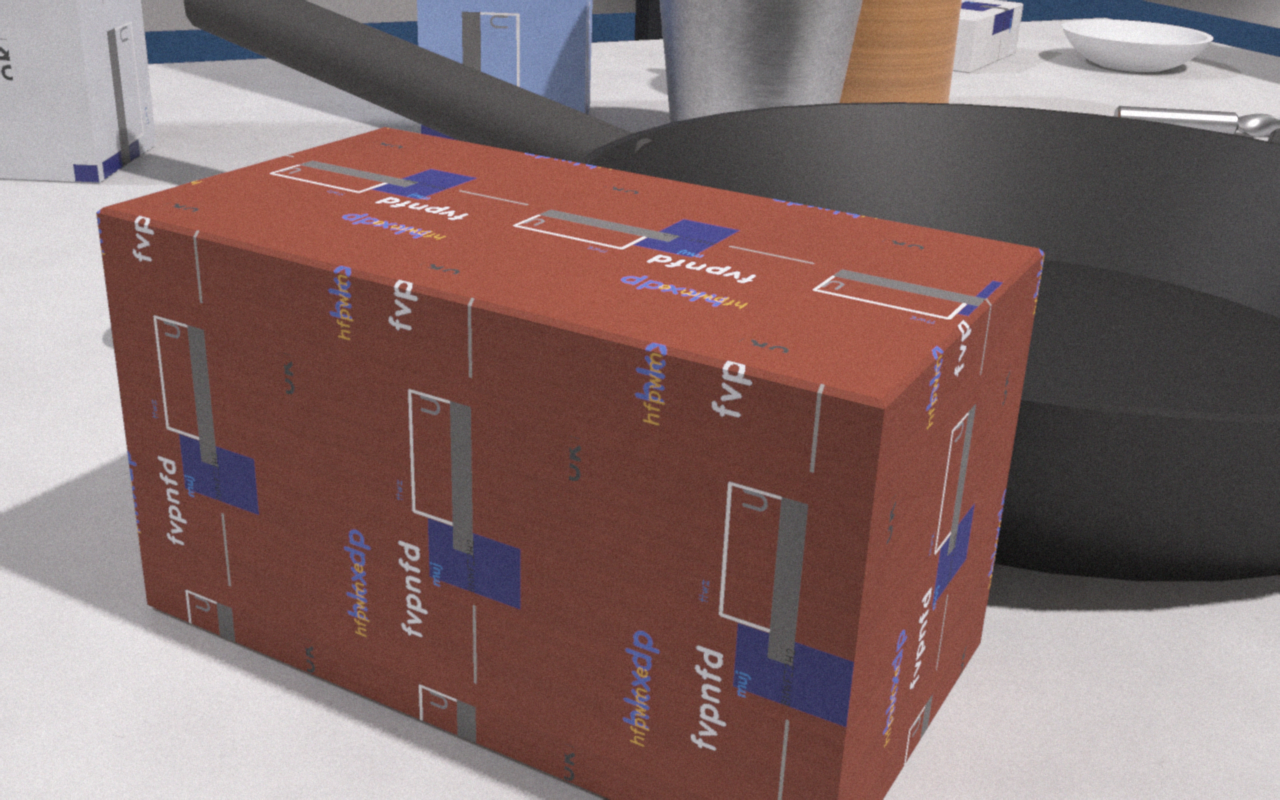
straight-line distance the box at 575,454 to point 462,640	4.1 cm.
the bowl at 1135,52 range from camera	73.1 cm.
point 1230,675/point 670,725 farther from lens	Point 1230,675.
